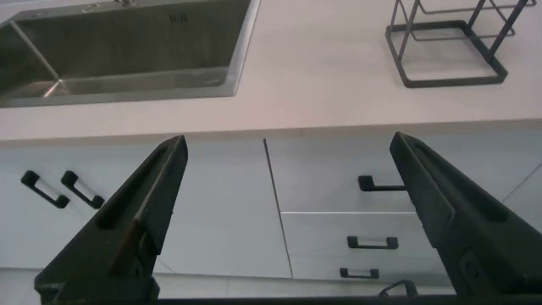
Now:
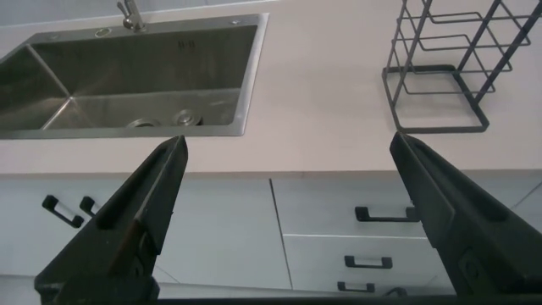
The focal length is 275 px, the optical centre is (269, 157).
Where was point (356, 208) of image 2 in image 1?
[360, 178]
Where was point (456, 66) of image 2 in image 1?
[466, 21]
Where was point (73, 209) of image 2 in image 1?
[55, 187]
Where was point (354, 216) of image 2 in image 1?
[357, 186]
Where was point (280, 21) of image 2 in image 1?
out of view
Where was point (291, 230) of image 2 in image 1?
[290, 206]
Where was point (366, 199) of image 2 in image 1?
[369, 166]
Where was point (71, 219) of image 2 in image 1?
[55, 198]
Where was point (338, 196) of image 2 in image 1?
[340, 162]
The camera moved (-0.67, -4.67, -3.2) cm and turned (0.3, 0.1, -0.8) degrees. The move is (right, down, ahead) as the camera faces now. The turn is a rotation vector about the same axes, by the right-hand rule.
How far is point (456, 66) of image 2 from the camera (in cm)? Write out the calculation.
Match in image 1: (466, 21)
Lens distortion: too large to triangulate
Depth by eye ≈ 42.9 cm
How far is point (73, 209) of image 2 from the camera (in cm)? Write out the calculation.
Match in image 1: (55, 187)
Lens distortion: small
Without the rotation = (55, 187) rotated by (-0.3, -0.1, 0.8) degrees = (54, 185)
Shift in y = 185 - 209 = -24 px
Pixels from centre = 185 - 157 = 28 px
Depth = (focal length · move down - pixels from centre · move ahead) / shift = (275 · (-4.67) - 28 · (-3.2)) / (-24) = (-1284.25 - (-89.6)) / (-24) = -1194.65 / (-24) = 49.8 cm
